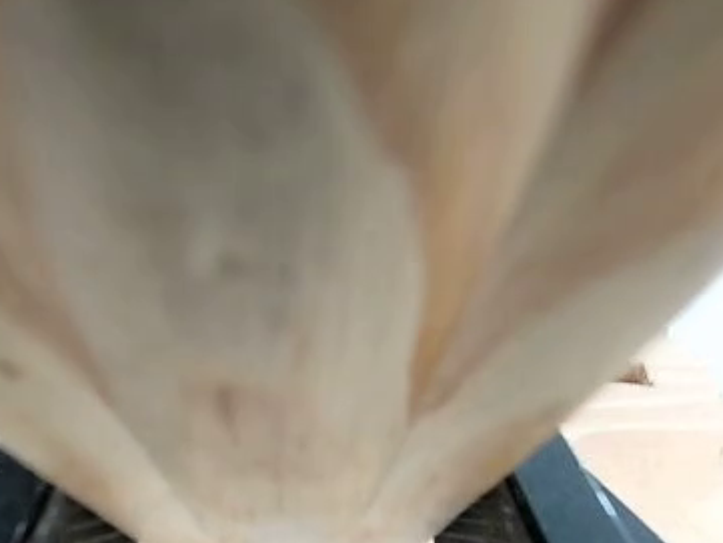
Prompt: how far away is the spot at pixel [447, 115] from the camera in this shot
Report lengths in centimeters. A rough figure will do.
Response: Roughly 4 cm.

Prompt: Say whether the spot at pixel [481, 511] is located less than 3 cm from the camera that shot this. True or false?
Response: False.

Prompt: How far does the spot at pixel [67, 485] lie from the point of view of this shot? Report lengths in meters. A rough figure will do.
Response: Roughly 0.06 m.

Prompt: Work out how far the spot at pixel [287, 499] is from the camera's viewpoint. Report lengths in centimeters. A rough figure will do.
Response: Roughly 6 cm.

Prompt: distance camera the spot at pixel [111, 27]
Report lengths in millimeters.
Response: Roughly 34 mm.

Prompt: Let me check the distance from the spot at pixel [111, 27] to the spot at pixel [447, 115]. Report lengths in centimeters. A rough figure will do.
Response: Roughly 2 cm.

